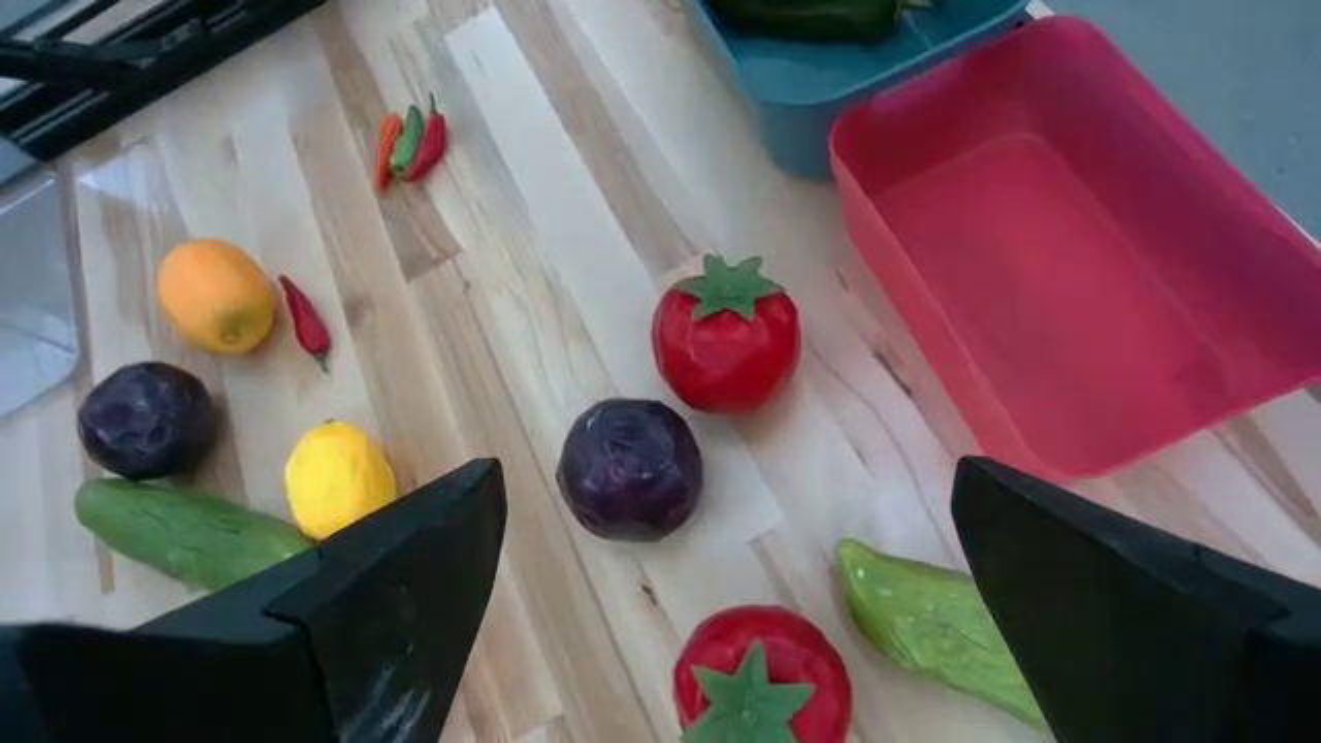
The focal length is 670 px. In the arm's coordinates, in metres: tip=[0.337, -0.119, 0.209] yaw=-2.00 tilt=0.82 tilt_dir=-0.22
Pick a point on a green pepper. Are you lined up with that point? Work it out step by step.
Green pepper: pixel (919, 611)
Spot straight below the gripper: (798, 613)
Offset right in the picture: about 0.045 m
Offset up in the picture: about -0.005 m
Picture right, in the arm's axes = (cos(yaw), sin(yaw)) = (cos(-2.00), sin(-2.00)) = (-0.416, -0.909)
Picture up, in the arm's axes = (-sin(yaw), cos(yaw)) = (0.909, -0.416)
Move = offset right * picture right + offset up * picture up = 0.045 * (-0.416, -0.909) + (-0.005) * (0.909, -0.416) = (-0.023, -0.039) m
Target = tip + move = (0.337, -0.119) + (-0.023, -0.039) = (0.314, -0.158) m
Length of the move = sqrt((-0.023)^2 + (-0.039)^2) = 0.045 m
Lined up (within 0.02 m)? 0.045 >= 0.02, so no
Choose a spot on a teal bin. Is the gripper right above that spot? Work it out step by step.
Teal bin: pixel (799, 81)
Spot straight below the gripper: (798, 613)
Offset right in the picture: about 0.025 m
Offset up in the picture: about 0.296 m
Picture right, in the arm's axes = (cos(yaw), sin(yaw)) = (cos(-2.00), sin(-2.00)) = (-0.416, -0.909)
Picture up, in the arm's axes = (-sin(yaw), cos(yaw)) = (0.909, -0.416)
Move = offset right * picture right + offset up * picture up = 0.025 * (-0.416, -0.909) + 0.296 * (0.909, -0.416) = (0.259, -0.146) m
Target = tip + move = (0.337, -0.119) + (0.259, -0.146) = (0.596, -0.265) m
Length of the move = sqrt(0.259^2 + (-0.146)^2) = 0.297 m
Lined up (within 0.02 m)? 0.297 >= 0.02, so no
